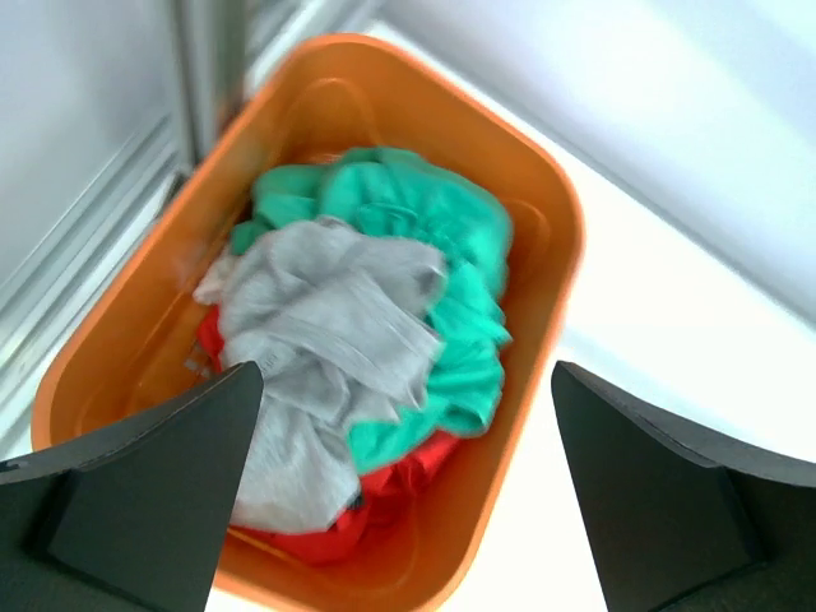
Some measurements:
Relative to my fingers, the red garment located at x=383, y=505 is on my left.
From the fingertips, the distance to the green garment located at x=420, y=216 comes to 9.9 in.
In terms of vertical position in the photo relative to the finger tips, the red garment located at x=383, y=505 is further down.
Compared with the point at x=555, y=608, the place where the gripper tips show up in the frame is higher.
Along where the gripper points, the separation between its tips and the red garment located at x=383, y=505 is 2.2 in.
